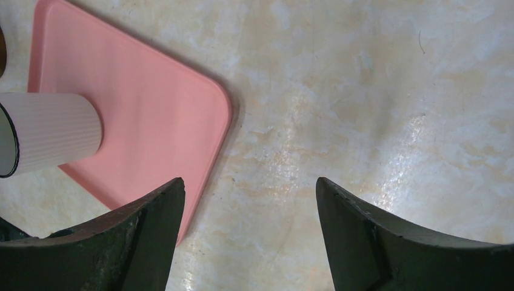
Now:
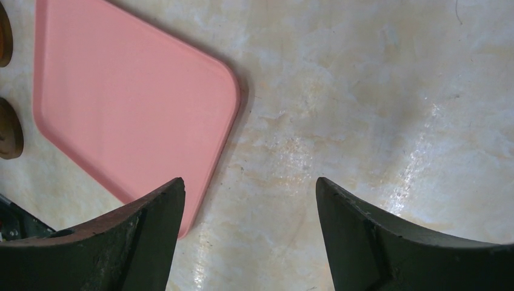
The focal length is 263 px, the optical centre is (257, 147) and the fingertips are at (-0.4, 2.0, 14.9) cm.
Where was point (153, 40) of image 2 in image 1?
[149, 59]
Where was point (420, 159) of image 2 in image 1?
[394, 170]
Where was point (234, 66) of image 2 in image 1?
[226, 85]
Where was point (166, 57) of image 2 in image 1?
[161, 75]
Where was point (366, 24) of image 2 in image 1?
[344, 50]
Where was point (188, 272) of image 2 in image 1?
[180, 281]
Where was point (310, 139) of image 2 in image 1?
[297, 151]
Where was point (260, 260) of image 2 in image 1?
[251, 267]
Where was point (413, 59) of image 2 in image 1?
[385, 81]
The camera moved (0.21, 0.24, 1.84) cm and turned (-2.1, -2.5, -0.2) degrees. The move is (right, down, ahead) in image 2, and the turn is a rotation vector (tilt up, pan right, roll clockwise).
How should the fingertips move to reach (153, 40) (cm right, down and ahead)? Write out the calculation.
Match in image 1: (149, 59)
Lens distortion: small
Corrected for the turn = (149, 59) rotated by (2.1, 2.5, 0.2) degrees = (161, 49)
Parallax in y = 49 - 40 = 9 px, too small to triangulate
Depth by eye ~ 27.3 cm
Right of the camera = (x - centre x) * depth / focal length = (153 - 257) * 27.3 / 263 = -10.8 cm
Down from the camera = (y - centre y) * depth / focal length = (40 - 147) * 27.3 / 263 = -11.1 cm
Offset = (right, down, depth) - fingertips = (-10.8, -11.1, 27.3) - (-0.4, 2.0, 14.9) = (-10.4, -13.1, 12.4) cm
Would the fingertips close on that exact spot? no
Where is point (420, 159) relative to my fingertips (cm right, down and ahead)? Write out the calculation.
Match in image 1: (394, 170)
Lens distortion: small
Corrected for the turn = (394, 170) rotated by (2.1, 2.5, 0.2) degrees = (408, 161)
Parallax in x = 408 - 420 = -12 px
Pixels from centre = 408 - 257 = 151 px
Depth = (focal length * move right - pixels from centre * move ahead) / parallax = (263 * 0.21 - 151 * 1.84) / (-12) = (55.23 - 277.84) / (-12) = -222.61 / (-12) = 18.6 cm
Right of the camera ~ 11.7 cm
Down from the camera ~ 0.9 cm
Offset = (right, down, depth) - fingertips = (11.7, 0.9, 18.6) - (-0.4, 2.0, 14.9) = (12.1, -1.1, 3.7) cm
Would the fingertips close on that exact spot? no
